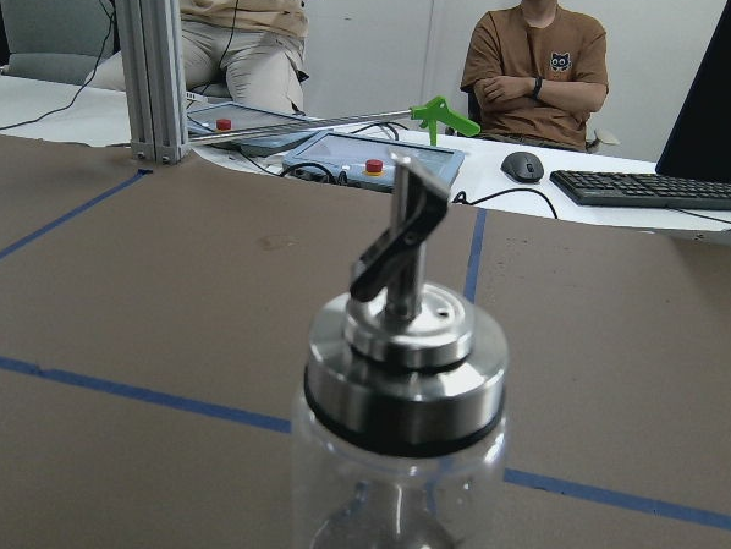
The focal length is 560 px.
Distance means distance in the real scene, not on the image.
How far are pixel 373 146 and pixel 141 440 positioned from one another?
34.05 inches

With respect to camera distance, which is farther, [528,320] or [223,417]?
[528,320]

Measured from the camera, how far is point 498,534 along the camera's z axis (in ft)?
0.932

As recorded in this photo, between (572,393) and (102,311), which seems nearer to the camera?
(572,393)

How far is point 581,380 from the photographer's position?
397mm

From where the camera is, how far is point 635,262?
56.9cm

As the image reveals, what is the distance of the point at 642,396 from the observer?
15.21 inches

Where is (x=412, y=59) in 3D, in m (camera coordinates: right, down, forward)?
(0.200, -0.914, 2.398)

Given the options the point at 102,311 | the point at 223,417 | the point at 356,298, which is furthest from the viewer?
the point at 102,311

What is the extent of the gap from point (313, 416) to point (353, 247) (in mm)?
415

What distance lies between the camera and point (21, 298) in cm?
43.2

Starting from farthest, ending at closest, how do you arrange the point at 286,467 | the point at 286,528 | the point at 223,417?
the point at 223,417
the point at 286,467
the point at 286,528

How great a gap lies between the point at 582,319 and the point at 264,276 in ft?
0.886

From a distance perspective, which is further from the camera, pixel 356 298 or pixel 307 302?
pixel 307 302

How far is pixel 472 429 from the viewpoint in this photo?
0.134m

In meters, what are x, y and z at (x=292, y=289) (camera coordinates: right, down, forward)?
(-0.061, 0.012, 0.475)

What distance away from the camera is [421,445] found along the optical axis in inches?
5.16

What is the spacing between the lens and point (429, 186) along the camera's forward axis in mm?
120

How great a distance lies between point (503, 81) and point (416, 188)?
1.905 metres

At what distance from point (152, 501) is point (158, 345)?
0.436 feet

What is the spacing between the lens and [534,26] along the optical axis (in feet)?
6.292

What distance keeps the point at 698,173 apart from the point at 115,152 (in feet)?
2.412

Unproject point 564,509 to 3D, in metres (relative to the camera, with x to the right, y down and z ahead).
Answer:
(0.106, 0.125, 0.300)
